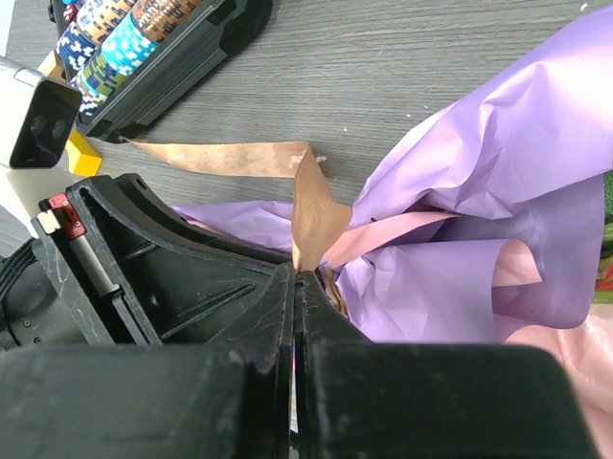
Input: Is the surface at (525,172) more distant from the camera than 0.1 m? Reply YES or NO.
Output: YES
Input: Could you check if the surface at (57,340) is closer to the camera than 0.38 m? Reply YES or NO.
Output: YES
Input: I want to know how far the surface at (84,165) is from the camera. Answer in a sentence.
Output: The distance between the lens and the surface at (84,165) is 0.440 m.
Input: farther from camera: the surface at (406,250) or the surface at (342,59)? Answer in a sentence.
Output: Between the surface at (406,250) and the surface at (342,59), the more distant from the lens is the surface at (342,59).
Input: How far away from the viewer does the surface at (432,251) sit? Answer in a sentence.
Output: The estimated depth of the surface at (432,251) from the camera is 0.172 m.
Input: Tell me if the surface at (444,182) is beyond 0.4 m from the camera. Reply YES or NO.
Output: NO
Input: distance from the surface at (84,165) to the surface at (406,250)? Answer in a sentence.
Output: The distance separating the surface at (84,165) and the surface at (406,250) is roughly 0.390 m.
